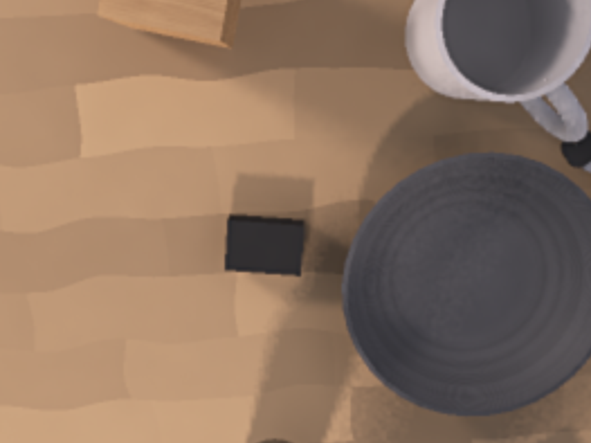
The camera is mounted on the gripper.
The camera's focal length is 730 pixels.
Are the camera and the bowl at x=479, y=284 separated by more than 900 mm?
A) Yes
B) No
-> B)
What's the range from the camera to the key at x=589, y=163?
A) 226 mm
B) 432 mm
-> B)
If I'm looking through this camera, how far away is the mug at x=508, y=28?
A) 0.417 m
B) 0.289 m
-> A)
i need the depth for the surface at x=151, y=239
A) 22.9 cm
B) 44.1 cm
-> B)
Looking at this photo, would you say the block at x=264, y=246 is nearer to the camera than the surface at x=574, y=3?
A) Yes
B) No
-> B)
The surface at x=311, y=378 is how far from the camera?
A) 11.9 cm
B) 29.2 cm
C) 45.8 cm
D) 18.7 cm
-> C)
